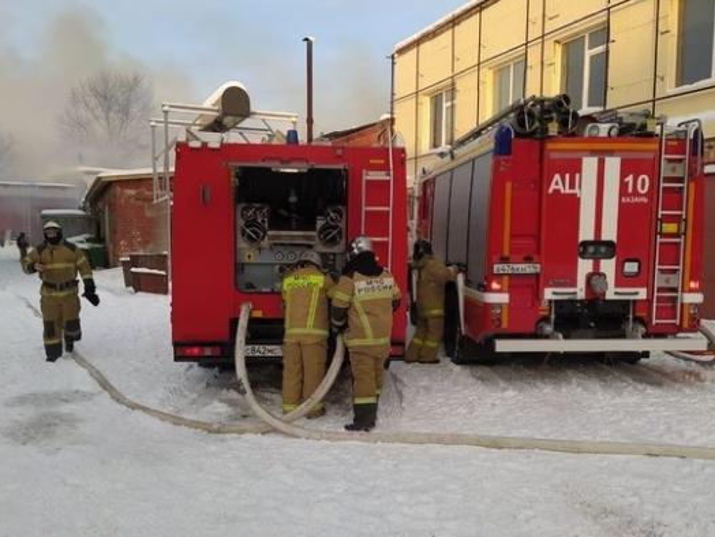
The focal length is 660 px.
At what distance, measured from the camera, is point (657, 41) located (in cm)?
1013

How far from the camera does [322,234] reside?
21.8ft

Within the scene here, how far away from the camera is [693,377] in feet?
22.1

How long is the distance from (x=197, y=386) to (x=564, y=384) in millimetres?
3631

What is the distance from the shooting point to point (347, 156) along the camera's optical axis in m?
6.00

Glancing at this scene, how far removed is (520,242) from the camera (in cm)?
639

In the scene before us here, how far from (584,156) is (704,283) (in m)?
4.55

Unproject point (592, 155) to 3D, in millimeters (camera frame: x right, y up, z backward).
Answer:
(2216, 1067, -6279)

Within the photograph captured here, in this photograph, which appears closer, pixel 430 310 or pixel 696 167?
pixel 696 167

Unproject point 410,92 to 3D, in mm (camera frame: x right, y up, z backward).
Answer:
(1411, 4737, -17866)

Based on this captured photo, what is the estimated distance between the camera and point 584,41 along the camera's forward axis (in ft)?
39.7

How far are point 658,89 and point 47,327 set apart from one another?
922 centimetres

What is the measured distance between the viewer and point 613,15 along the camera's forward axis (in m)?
11.1

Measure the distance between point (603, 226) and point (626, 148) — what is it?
753 mm

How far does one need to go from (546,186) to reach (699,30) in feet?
17.5

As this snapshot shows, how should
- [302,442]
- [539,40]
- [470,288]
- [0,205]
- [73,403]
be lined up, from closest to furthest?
[302,442]
[73,403]
[470,288]
[539,40]
[0,205]

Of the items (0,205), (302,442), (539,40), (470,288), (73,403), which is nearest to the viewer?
(302,442)

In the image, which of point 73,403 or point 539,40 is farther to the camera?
point 539,40

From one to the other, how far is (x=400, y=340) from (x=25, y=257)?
15.0 feet

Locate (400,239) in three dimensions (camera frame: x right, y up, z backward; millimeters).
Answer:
(389, 260, -6014)

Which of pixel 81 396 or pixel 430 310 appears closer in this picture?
pixel 81 396

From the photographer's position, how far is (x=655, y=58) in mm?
10176

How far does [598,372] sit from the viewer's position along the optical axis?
7.07m
